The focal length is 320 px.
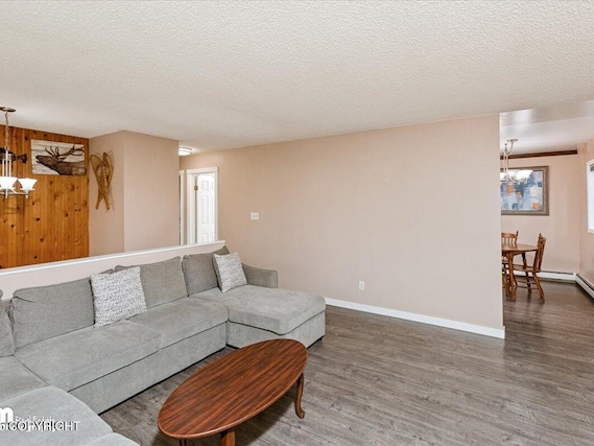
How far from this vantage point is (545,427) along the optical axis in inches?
80.9

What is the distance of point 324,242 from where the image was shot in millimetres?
4711

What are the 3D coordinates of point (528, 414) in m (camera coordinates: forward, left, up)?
(2.19, -1.60, -1.32)

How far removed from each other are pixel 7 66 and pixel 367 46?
2.54 m

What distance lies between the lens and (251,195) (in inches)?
213

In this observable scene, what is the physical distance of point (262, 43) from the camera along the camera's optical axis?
6.44 feet

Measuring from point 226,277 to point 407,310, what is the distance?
232 centimetres

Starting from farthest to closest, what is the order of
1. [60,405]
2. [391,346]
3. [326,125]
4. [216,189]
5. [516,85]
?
1. [216,189]
2. [326,125]
3. [391,346]
4. [516,85]
5. [60,405]

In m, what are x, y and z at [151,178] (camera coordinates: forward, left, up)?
(4.63, 2.10, 0.65)

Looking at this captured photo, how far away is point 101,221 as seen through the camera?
182 inches

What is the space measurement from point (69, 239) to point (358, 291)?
419 cm

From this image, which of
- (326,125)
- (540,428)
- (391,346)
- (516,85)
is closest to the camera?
(540,428)

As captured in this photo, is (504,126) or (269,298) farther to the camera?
(504,126)

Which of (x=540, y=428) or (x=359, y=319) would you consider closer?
(x=540, y=428)

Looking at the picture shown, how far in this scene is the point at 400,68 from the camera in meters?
2.32

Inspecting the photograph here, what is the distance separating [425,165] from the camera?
3.91 meters

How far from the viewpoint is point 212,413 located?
63.7 inches

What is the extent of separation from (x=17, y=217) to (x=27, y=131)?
3.68ft

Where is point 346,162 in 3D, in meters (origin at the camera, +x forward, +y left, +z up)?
(4.47, -0.69, 0.85)

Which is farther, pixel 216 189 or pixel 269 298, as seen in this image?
pixel 216 189

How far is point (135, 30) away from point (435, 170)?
131 inches

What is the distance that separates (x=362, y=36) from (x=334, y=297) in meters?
3.54

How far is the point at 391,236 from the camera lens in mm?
4165
